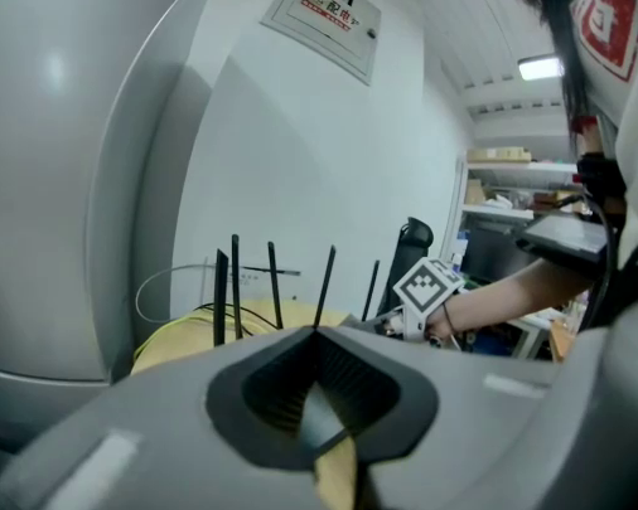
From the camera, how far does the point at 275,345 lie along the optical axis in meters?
0.09

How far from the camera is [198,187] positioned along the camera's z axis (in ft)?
1.37

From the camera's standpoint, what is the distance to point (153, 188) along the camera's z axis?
48.3cm

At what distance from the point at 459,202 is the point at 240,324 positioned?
79.96 inches

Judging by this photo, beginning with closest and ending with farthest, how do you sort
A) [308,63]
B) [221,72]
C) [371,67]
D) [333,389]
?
[333,389]
[221,72]
[308,63]
[371,67]

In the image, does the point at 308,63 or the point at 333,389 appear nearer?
the point at 333,389

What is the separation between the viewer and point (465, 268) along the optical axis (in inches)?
52.49

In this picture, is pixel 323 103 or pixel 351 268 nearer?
pixel 323 103

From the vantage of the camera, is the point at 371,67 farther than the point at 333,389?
Yes

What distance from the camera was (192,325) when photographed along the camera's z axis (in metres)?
0.33

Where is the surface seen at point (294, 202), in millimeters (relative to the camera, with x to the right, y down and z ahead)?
(-75, -164, 568)

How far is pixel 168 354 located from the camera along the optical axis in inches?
9.61

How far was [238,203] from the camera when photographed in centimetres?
48.5

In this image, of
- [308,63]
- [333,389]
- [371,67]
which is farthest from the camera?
[371,67]

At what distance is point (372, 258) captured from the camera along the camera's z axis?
819mm

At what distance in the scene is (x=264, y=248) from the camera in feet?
1.84

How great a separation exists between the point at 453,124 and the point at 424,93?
0.57m

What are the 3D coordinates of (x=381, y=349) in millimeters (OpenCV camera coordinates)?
(29, 44, 83)

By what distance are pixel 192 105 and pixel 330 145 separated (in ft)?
1.72

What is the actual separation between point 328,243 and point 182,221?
0.47 metres

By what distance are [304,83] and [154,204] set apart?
2.130 ft

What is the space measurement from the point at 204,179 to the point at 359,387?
0.53 meters

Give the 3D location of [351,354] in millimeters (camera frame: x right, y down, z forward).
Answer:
(14, 44, 81)
